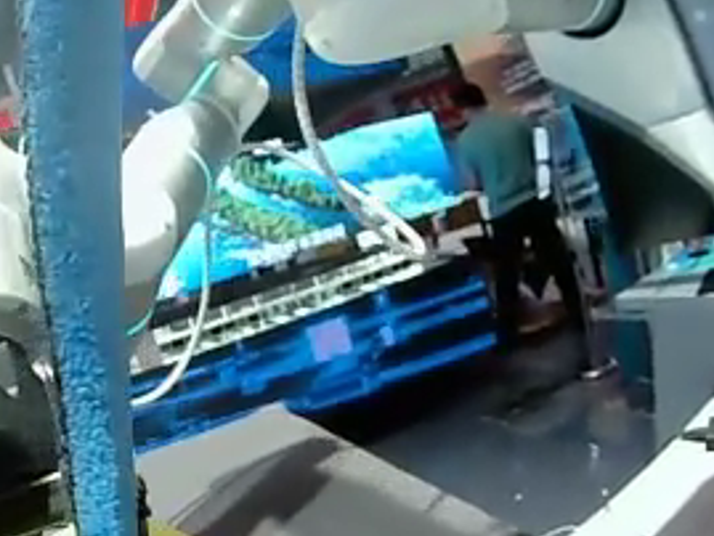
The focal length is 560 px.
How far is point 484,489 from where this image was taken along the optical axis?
1908mm

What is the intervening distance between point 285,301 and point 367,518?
2060mm

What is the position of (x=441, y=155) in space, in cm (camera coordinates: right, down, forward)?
(48.7, -60.0, 301.4)

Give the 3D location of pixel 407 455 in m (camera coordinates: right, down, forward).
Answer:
(0.255, 0.792, 2.376)

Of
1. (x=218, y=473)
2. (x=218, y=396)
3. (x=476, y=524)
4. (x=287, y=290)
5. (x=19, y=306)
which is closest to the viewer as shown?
(x=19, y=306)

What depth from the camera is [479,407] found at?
8.915 ft

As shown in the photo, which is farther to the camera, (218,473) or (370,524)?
(218,473)

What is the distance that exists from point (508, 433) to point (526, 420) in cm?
13.8

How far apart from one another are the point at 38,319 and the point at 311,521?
14.62 inches

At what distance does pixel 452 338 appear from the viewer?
2926mm

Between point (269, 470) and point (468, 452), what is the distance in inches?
68.92

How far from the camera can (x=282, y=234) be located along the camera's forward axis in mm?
2608

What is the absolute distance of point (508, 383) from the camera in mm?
2915

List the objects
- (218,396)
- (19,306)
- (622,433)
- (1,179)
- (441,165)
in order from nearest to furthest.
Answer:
(19,306)
(1,179)
(622,433)
(218,396)
(441,165)

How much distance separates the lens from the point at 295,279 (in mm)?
2583

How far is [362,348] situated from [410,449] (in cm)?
52.6

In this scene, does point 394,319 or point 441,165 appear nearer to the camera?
point 394,319

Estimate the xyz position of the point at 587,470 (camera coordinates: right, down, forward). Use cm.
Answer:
(89.2, 67.2, 183.3)

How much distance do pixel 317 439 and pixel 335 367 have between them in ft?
6.000

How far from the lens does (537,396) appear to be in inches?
103.89

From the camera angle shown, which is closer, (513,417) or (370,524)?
(370,524)

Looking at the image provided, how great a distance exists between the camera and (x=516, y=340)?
11.752ft

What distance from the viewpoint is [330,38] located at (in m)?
0.334
